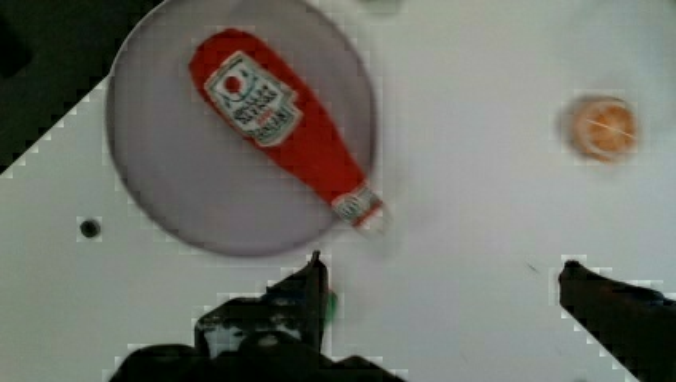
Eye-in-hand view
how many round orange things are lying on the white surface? there's one round orange thing on the white surface.
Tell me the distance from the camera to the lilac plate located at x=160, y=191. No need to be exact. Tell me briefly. 43cm or so.
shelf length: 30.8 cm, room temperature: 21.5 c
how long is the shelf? 30.8 cm
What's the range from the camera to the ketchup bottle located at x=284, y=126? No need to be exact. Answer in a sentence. The camera is 41cm from the ketchup bottle located at x=284, y=126.
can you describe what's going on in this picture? a red ketchup bottle or a soft toy version of one is lying across a greyish purple plate on a white surface. there's a round orange item off to the right, and the dark gripper fingers show at the bottom. the image is a bit blurry, and there's a dark area in the top left corner.
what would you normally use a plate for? serving or holding food
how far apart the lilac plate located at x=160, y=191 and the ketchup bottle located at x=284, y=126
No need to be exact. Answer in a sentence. My estimate is 13cm.
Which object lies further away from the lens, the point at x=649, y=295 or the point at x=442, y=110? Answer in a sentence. The point at x=442, y=110 is more distant.
